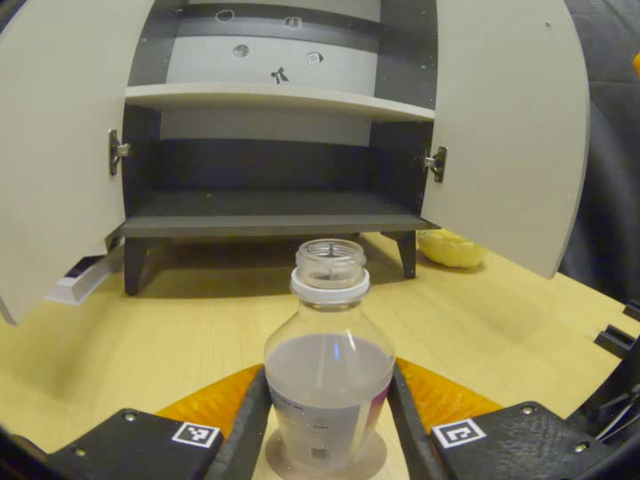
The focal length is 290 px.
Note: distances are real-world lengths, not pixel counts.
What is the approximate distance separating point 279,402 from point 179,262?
408 mm

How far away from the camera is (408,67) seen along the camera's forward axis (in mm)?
457

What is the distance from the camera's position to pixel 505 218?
297 millimetres

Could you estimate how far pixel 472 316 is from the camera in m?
0.363

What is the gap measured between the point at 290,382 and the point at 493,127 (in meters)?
0.387

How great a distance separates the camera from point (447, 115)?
374 millimetres

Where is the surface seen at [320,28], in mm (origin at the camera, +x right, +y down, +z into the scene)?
(0, -559, 490)

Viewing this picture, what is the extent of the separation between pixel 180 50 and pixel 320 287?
2.139 feet

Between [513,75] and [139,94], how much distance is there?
18.88 inches

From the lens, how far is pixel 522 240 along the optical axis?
0.273 metres

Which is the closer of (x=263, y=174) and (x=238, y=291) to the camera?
(x=238, y=291)

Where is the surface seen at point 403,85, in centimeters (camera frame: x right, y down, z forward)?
(17.3, -35.7, 48.5)

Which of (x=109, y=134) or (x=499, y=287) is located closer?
(x=109, y=134)

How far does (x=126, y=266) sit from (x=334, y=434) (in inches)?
14.70

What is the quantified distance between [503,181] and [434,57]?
298 mm

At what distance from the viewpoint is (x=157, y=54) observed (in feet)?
1.123

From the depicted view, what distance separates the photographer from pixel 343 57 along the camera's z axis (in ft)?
1.771

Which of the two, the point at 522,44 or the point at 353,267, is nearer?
the point at 353,267

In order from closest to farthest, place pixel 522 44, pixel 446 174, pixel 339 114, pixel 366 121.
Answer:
pixel 522 44 → pixel 446 174 → pixel 339 114 → pixel 366 121

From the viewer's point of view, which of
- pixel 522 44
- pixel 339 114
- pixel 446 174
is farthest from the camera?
pixel 339 114

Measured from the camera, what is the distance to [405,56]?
1.504ft

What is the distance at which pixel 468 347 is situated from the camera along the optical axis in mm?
302

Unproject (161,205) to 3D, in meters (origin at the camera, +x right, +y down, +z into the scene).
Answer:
(-0.255, -0.060, 0.405)
